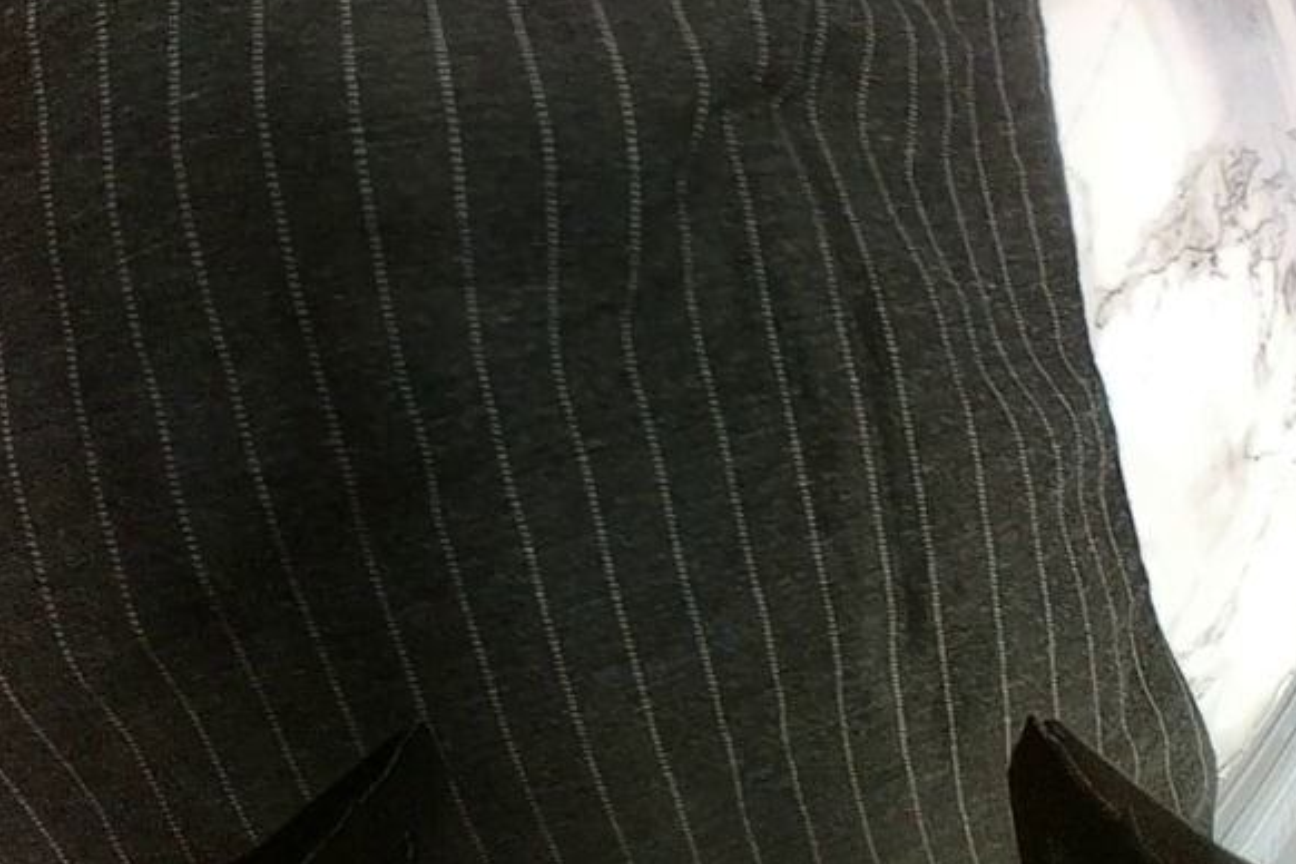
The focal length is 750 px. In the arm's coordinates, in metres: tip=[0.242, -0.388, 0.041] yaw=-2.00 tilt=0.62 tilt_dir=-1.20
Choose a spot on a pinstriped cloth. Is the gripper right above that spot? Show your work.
Pinstriped cloth: pixel (542, 339)
Going straight down, the gripper lands at: (664, 715)
Gap right in the picture ≈ -0.017 m
Gap up in the picture ≈ 0.061 m
Picture right, in the arm's axes = (cos(yaw), sin(yaw)) = (cos(-2.00), sin(-2.00)) = (-0.416, -0.909)
Picture up, in the arm's axes = (-sin(yaw), cos(yaw)) = (0.909, -0.416)
Move = gap right · picture right + gap up · picture up = -0.017 · (-0.416, -0.909) + 0.061 · (0.909, -0.416) = (0.063, -0.010) m
New position = tip + move = (0.242, -0.388) + (0.063, -0.010) = (0.305, -0.398) m
Distance to move = √(0.063² + (-0.010)²) = 0.064 m
Lined up (within 0.02 m)? 0.064 ≥ 0.02, so no
